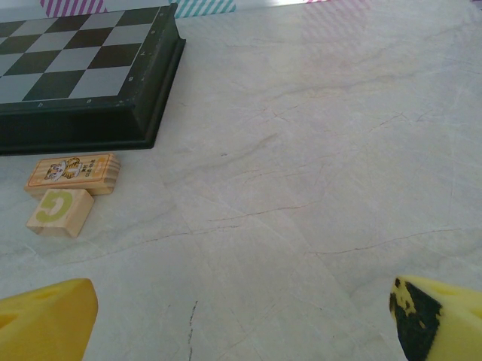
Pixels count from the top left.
How far does the wooden picture block at pixel (73, 171) sit to either side of the jaws? Answer in centimetres. Use signs: + is right. -> -12.0
If the gripper moves 9 centimeters in the direction it points, is it still short of the wooden picture block at pixel (73, 171), or not? Answer yes or no. -> yes
